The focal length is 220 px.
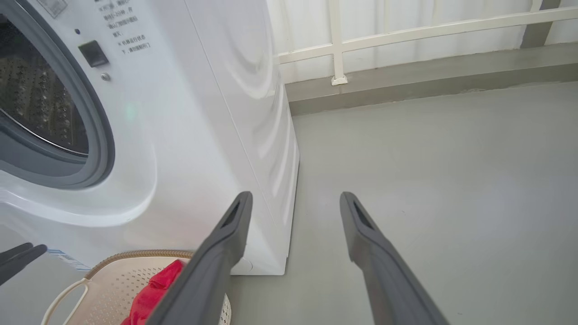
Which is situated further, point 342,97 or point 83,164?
point 342,97

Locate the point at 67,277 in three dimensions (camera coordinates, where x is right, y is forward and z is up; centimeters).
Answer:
(-52.5, 51.0, -23.2)

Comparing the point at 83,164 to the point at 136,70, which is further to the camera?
the point at 83,164

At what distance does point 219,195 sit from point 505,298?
0.423 m

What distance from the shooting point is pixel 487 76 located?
706mm

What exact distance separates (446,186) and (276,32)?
2.414 ft

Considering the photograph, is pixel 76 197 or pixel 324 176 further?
pixel 324 176

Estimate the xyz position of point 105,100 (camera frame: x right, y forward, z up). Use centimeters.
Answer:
(-17.2, 20.6, 7.4)

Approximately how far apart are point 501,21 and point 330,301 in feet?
3.395

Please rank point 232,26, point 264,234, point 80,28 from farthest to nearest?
point 264,234
point 232,26
point 80,28

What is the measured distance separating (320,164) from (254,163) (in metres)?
0.360

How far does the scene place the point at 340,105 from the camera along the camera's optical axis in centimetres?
83.0

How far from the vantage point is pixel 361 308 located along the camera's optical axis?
0.345 metres

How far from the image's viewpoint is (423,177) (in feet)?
1.668

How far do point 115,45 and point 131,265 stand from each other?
1.122ft

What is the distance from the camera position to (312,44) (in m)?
0.808

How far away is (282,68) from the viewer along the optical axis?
906mm

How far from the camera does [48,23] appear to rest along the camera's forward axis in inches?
6.45

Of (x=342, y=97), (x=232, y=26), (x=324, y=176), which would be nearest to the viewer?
(x=232, y=26)

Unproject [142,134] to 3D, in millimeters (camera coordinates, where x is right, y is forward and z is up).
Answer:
(-143, 218, 44)

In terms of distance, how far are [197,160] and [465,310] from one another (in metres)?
0.412

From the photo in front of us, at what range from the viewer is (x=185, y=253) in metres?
0.346

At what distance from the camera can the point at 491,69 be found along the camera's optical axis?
0.712 meters
